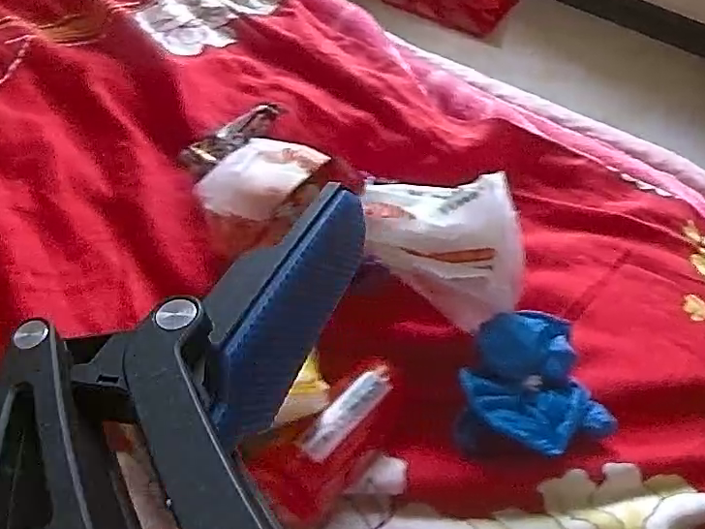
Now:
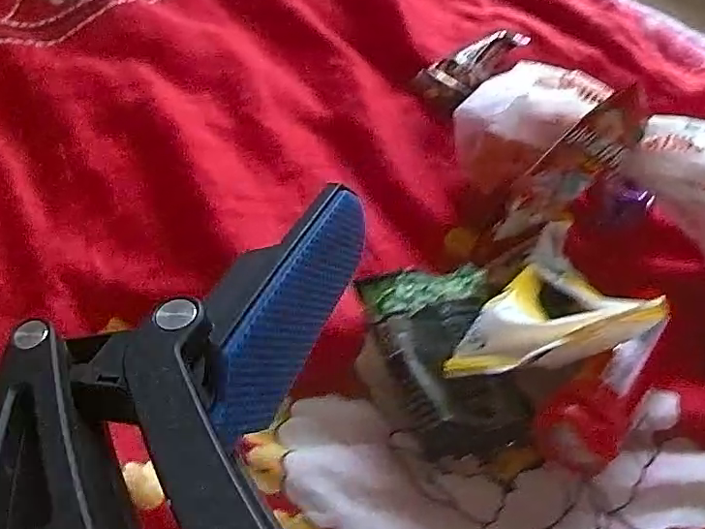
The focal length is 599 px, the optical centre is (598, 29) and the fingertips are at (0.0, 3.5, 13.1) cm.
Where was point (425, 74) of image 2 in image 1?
[190, 150]
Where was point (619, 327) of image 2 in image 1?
[303, 398]
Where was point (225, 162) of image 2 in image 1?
[26, 242]
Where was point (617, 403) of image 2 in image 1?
[313, 470]
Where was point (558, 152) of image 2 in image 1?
[270, 225]
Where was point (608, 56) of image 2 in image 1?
[377, 117]
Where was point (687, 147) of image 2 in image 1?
[400, 215]
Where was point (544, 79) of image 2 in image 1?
[267, 153]
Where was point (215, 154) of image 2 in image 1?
[19, 235]
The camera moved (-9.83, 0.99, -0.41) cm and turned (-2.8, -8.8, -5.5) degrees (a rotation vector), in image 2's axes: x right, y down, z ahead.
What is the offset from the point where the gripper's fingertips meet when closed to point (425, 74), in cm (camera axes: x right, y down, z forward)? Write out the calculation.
In image 1: (190, 150)
Lens distortion: too large to triangulate
Estimated depth ≈ 31.1 cm
Right of the camera ≈ -9.3 cm
Down from the camera ≈ 2.4 cm
Offset = (right, down, depth) - fingertips = (-9.3, 2.4, 31.1) - (0.0, 3.5, 13.1) = (-9.3, -1.1, 18.0) cm
Would closing now pinch that exact spot? no
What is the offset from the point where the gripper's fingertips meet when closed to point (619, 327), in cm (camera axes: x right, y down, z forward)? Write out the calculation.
In image 1: (303, 398)
Lens distortion: too large to triangulate
Estimated depth ≈ 18.4 cm
Right of the camera ≈ 0.7 cm
Down from the camera ≈ 10.1 cm
Offset = (right, down, depth) - fingertips = (0.7, 10.1, 18.4) - (0.0, 3.5, 13.1) = (0.7, 6.6, 5.3) cm
Would closing now pinch that exact spot? no
